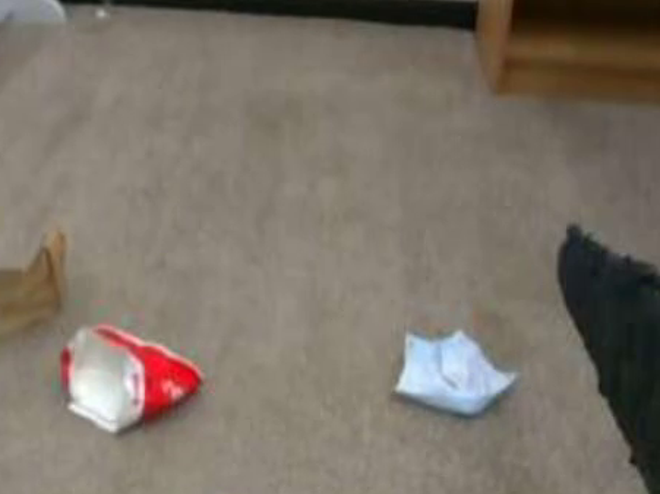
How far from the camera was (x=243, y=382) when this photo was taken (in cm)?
83.1

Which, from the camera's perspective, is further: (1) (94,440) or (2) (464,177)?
(2) (464,177)

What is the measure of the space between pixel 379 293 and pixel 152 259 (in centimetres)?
31.7

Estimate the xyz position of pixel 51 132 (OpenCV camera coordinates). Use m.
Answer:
(-0.507, -0.159, 1.239)

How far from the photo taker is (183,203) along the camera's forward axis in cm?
110.2

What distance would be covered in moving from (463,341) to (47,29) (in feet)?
3.89

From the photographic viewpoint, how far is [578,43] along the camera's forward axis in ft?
4.89

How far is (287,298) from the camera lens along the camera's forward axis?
3.112 feet

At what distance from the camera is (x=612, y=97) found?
1483 millimetres

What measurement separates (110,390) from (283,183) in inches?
19.13

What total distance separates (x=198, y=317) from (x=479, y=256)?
16.23 inches

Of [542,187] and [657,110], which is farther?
[657,110]

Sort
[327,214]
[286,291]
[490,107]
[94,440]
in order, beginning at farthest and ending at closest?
[490,107] → [327,214] → [286,291] → [94,440]

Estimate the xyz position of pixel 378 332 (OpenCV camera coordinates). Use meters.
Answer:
(0.057, 0.081, 0.916)

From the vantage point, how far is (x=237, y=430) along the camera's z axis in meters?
0.77

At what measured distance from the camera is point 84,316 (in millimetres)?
884

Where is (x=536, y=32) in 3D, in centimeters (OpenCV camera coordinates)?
(40.7, -32.5, 152.3)

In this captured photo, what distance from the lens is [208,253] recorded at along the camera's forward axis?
1010mm

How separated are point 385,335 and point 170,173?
45.5 centimetres

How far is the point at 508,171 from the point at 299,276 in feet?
1.44

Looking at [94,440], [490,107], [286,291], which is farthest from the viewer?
[490,107]

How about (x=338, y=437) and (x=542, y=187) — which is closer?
(x=338, y=437)

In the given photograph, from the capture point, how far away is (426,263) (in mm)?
1037
